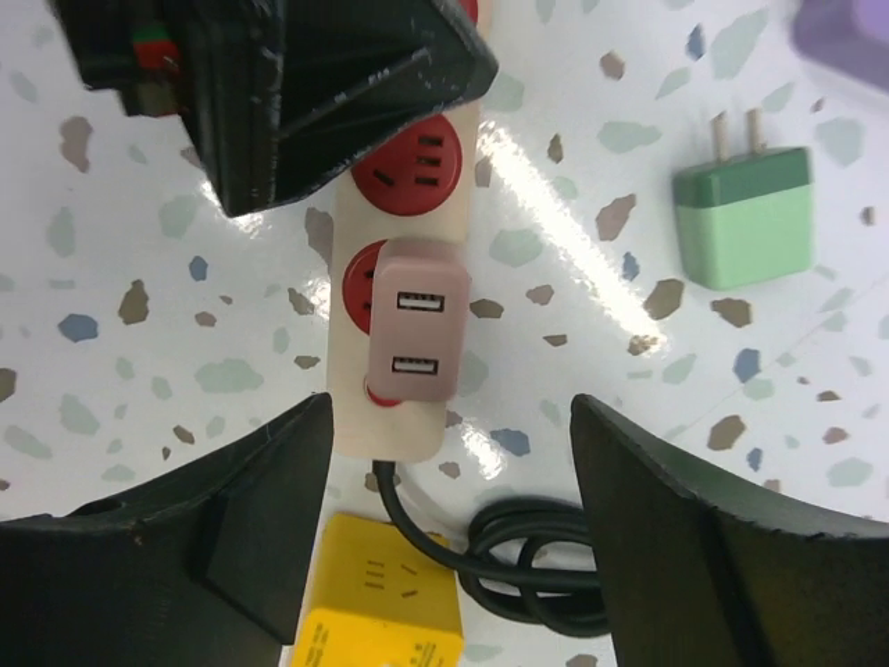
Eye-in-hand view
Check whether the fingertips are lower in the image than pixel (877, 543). no
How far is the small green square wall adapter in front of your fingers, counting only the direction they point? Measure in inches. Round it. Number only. 3
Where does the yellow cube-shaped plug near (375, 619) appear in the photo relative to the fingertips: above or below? below
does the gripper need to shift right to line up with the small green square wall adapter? yes
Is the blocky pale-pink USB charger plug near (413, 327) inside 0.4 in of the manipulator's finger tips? no
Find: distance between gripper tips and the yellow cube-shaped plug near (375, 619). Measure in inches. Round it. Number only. 4
